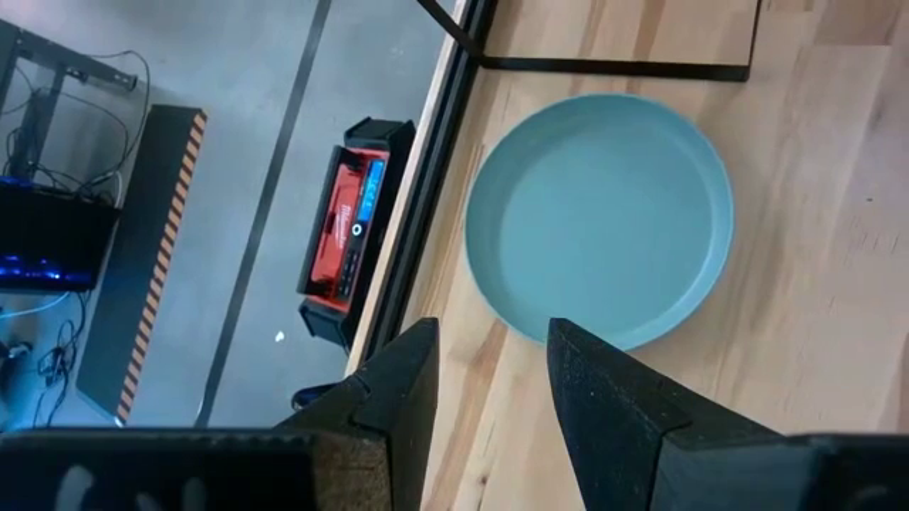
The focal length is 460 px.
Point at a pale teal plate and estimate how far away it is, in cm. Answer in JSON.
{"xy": [597, 220], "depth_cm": 33.7}
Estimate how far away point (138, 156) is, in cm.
233.7
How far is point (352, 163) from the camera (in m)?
1.043
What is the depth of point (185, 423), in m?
1.889
